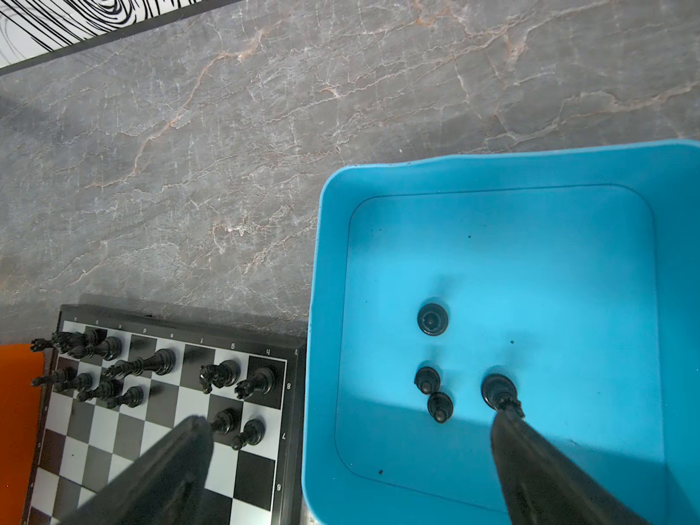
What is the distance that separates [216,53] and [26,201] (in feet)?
1.014

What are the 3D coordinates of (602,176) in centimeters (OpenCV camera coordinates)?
(14.0, -4.5, 16.3)

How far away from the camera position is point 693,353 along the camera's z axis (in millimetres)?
137

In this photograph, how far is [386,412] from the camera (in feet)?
0.650

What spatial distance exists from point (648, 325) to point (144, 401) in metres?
0.359

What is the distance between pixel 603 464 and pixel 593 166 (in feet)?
0.495

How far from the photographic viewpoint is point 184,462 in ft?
0.263

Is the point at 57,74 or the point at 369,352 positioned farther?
the point at 57,74

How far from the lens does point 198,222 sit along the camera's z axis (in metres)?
0.278

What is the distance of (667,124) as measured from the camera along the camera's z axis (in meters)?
0.174

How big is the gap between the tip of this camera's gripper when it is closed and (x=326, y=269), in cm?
10.0

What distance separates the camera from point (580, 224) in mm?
178

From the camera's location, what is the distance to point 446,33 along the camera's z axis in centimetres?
22.5

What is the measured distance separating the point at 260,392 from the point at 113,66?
1.318 ft

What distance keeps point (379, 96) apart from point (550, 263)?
0.169 m

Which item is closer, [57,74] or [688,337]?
[688,337]

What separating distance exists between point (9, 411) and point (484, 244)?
1.518ft

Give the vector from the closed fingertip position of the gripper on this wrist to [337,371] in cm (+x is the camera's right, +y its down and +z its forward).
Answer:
(-0.8, 2.2, 11.2)

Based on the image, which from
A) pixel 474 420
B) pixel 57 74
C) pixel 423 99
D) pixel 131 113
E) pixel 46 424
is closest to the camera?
pixel 474 420

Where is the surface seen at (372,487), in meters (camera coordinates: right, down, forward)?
(0.015, 0.134, 0.188)

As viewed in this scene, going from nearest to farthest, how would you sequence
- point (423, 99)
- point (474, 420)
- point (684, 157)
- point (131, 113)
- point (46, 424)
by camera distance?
point (684, 157) → point (474, 420) → point (423, 99) → point (46, 424) → point (131, 113)

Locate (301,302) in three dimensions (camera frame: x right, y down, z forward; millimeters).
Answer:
(-39, 29, 234)

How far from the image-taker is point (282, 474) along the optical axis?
20.3 cm

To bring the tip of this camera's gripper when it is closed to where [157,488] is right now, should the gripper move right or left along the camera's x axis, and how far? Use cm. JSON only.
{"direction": "left", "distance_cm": 4.5}

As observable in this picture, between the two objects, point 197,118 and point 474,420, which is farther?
point 197,118

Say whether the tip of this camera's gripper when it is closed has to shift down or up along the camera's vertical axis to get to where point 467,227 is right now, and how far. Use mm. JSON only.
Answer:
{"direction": "up", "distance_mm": 72}

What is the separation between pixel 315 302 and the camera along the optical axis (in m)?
0.168
